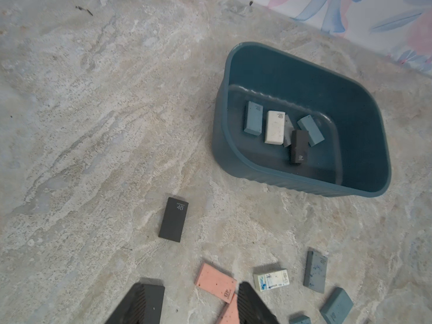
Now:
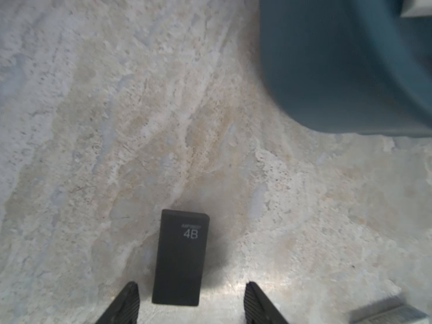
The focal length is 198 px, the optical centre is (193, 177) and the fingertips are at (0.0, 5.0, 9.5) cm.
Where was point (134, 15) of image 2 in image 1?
[168, 125]
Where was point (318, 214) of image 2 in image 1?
[236, 213]
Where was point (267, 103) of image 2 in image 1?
[215, 164]
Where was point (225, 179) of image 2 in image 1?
[196, 190]
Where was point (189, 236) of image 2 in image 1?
[179, 208]
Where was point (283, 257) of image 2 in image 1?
[220, 231]
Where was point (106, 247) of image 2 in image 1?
[140, 211]
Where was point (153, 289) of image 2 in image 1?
[159, 233]
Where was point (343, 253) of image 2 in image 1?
[248, 235]
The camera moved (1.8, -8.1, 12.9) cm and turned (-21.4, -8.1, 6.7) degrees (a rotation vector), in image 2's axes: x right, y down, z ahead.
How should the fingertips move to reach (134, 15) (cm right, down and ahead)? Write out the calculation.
In image 1: (168, 125)
Lens distortion: small
With the camera's turn undone = (168, 125) rotated by (21.4, 8.1, -6.7) degrees = (182, 36)
Disparity in x = 182 - 134 = 48 px
Pixels from centre = 182 - 193 = -11 px
Depth = (focal length · move right - pixels from centre · move ahead) / disparity = (198 · 1.8 - (-11) · 12.9) / 48 = (356.4 - (-141.9)) / 48 = 498.3 / 48 = 10.4 cm
Right of the camera ≈ -3.1 cm
Down from the camera ≈ -8.0 cm
From the fingertips = (right, down, depth) - fingertips = (-3.1, -8.0, 10.4) - (0.0, 5.0, 9.5) = (-3.1, -13.0, 0.9) cm
Would the fingertips close on that exact spot? no
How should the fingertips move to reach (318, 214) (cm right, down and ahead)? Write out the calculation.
In image 1: (236, 213)
Lens distortion: small
With the camera's turn undone = (236, 213) rotated by (21.4, 8.1, -6.7) degrees = (267, 131)
Disparity in y = 131 - 214 = -83 px
Pixels from centre = 131 - 177 = -46 px
Depth = (focal length · move down - pixels from centre · move ahead) / disparity = (198 · (-8.1) - (-46) · 12.9) / (-83) = (-1603.8 - (-593.4)) / (-83) = -1010.4 / (-83) = 12.2 cm
Right of the camera ≈ 7.8 cm
Down from the camera ≈ 2.1 cm
From the fingertips = (right, down, depth) - fingertips = (7.8, 2.1, 12.2) - (0.0, 5.0, 9.5) = (7.8, -2.9, 2.7) cm
Would the fingertips close on that exact spot? no
